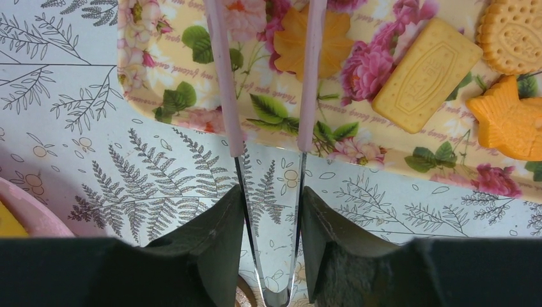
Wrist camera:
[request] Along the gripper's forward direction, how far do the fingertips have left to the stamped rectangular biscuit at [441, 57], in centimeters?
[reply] 5.4 centimeters
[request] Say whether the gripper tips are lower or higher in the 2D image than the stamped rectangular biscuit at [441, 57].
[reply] Lower
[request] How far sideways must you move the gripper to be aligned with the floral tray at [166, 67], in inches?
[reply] Left: 2.5 inches
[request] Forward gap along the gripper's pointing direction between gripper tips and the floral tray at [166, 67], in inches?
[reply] 2.5 inches
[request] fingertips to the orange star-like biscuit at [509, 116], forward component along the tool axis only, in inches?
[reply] 1.3 inches
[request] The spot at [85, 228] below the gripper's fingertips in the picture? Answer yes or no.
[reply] Yes
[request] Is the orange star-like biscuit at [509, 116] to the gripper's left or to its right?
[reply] Right
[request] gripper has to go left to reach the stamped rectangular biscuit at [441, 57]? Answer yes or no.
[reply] No
